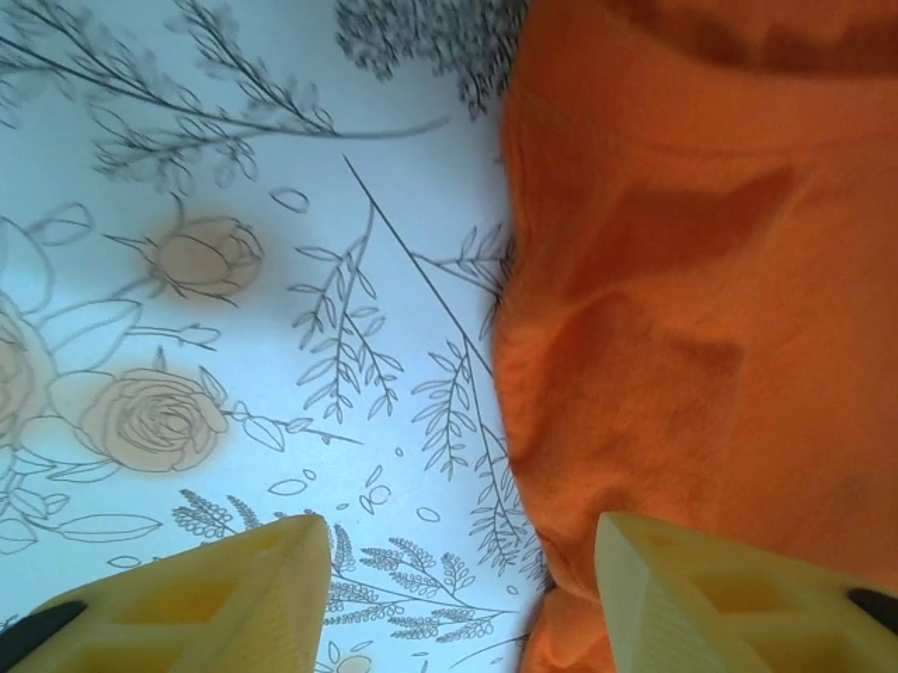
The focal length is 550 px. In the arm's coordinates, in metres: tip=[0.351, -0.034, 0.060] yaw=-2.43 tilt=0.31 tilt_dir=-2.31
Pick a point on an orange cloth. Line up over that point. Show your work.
Orange cloth: at (696, 335)
Going straight down, the gripper lands at: (404, 404)
Error right in the picture ≈ 0.064 m
Error up in the picture ≈ 0.017 m
Picture right, in the arm's axes = (cos(yaw), sin(yaw)) = (cos(-2.43), sin(-2.43)) = (-0.757, -0.653)
Picture up, in the arm's axes = (-sin(yaw), cos(yaw)) = (0.653, -0.757)
Move = error right * picture right + error up * picture up = 0.064 * (-0.757, -0.653) + 0.017 * (0.653, -0.757) = (-0.037, -0.055) m
New position = tip + move = (0.351, -0.034) + (-0.037, -0.055) = (0.314, -0.089) m
Length of the move = sqrt((-0.037)^2 + (-0.055)^2) = 0.066 m
Lined up before moving (within 0.02 m)? 0.066 >= 0.02, so no
